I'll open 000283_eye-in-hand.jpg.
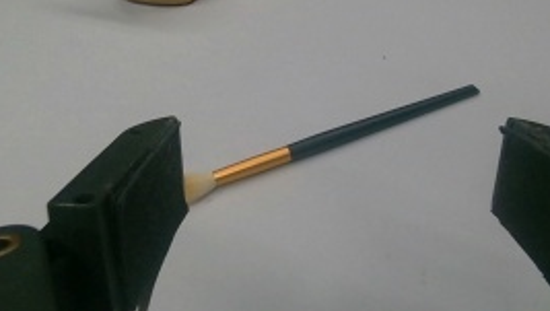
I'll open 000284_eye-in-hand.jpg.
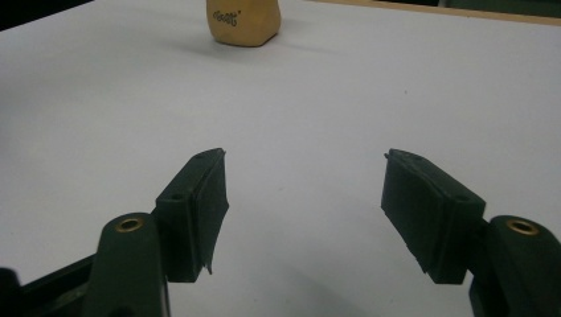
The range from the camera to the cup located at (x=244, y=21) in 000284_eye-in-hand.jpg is 300 mm.
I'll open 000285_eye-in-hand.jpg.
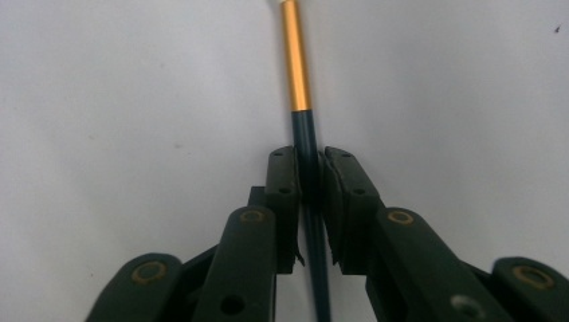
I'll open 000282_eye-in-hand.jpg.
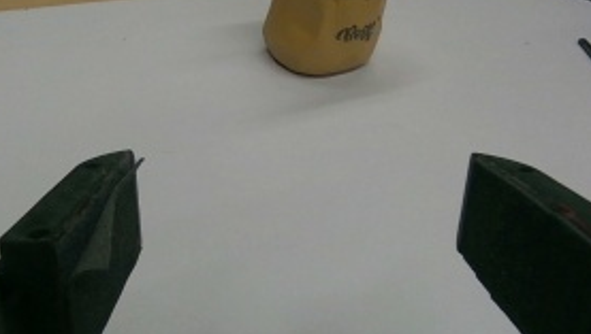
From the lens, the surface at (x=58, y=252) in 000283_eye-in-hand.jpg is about 69 mm away.
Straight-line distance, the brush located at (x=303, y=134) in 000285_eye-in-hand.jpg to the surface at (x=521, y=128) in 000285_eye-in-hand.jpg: 80 mm.
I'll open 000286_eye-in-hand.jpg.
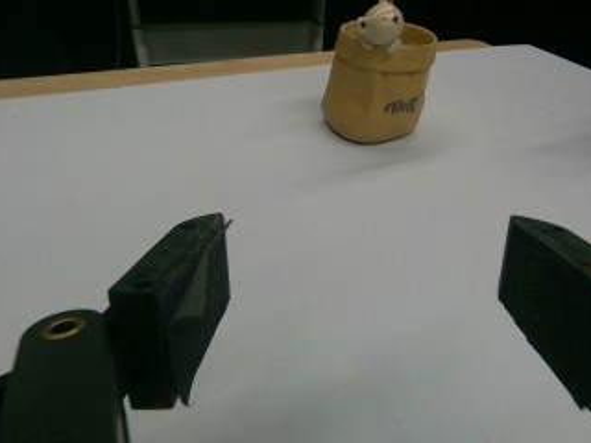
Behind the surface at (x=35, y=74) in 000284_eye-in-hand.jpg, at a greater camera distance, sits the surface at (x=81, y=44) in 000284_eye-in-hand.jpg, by 57 mm.
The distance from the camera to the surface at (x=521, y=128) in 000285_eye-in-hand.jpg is 105 mm.
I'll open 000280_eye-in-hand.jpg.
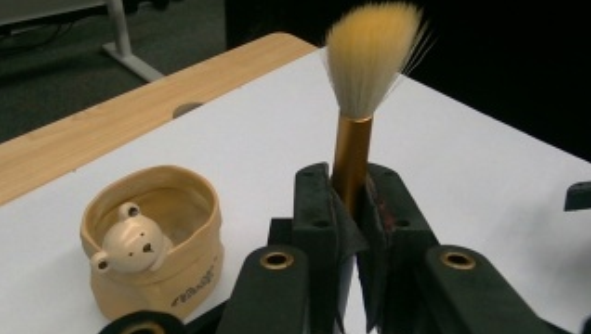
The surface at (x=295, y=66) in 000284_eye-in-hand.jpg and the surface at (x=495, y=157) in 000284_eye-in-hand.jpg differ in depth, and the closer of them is the surface at (x=495, y=157) in 000284_eye-in-hand.jpg.
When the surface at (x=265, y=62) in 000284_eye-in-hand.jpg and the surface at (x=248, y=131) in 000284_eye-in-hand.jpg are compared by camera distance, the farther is the surface at (x=265, y=62) in 000284_eye-in-hand.jpg.
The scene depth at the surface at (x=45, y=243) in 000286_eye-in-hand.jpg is 222 mm.
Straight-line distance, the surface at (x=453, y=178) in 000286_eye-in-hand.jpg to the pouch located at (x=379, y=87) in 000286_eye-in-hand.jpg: 88 mm.
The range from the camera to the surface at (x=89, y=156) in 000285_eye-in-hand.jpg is 109 mm.
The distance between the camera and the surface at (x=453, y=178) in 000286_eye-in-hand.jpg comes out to 296 mm.
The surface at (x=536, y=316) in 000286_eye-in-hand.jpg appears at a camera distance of 84 mm.
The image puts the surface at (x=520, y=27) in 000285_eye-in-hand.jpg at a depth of 100 mm.
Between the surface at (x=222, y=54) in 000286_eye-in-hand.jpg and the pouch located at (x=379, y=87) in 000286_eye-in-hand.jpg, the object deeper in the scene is the surface at (x=222, y=54) in 000286_eye-in-hand.jpg.
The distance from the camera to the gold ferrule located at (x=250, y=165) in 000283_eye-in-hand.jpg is 199 mm.
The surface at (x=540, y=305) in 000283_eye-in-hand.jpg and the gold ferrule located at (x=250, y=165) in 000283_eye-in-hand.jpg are 121 mm apart.
